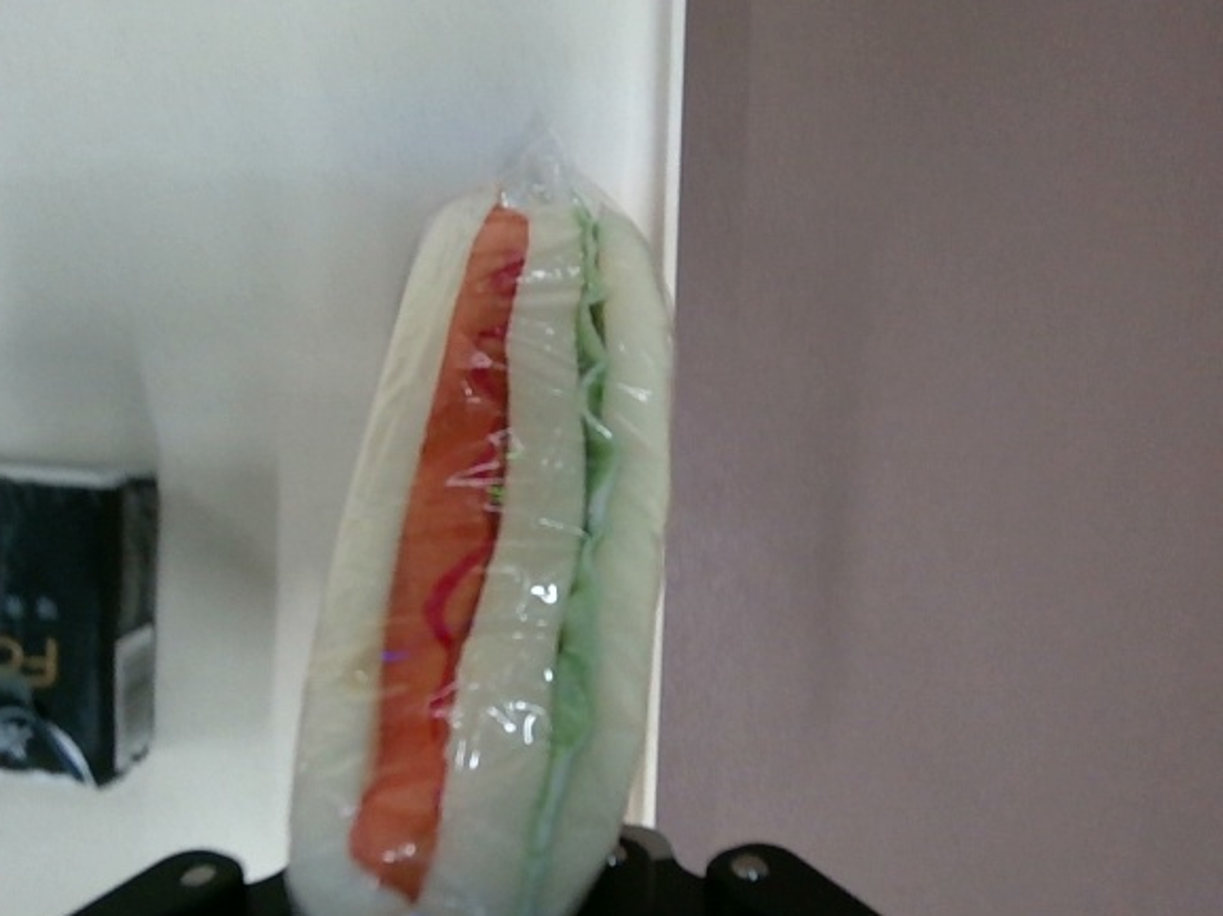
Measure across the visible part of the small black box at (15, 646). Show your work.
True size ≈ 6.8 cm
Endpoints: (12, 773), (20, 479)
Size in pixels = √((20 - 12)² + (773 - 479)²) = 294 px
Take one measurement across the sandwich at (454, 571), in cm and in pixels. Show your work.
True size ≈ 4.4 cm
Endpoints: (335, 547), (655, 613)
Size in pixels = √((655 - 335)² + (613 - 547)²) = 327 px
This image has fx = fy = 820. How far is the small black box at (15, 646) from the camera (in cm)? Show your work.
Distance from the camera = focal length × true size / size in pixels = 820 × 6.8 / 294 = 19.0 cm
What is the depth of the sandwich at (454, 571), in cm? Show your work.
Distance from the camera = focal length × true size / size in pixels = 820 × 4.4 / 327 = 11.0 cm
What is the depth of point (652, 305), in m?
0.13
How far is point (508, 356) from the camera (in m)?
0.12
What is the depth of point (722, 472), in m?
0.21
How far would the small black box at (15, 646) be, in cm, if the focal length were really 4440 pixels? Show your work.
Distance from the camera = focal length × true size / size in pixels = 4440 × 6.8 / 294 = 102.7 cm
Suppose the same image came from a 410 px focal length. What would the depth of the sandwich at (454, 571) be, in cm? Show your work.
Distance from the camera = focal length × true size / size in pixels = 410 × 4.4 / 327 = 5.5 cm
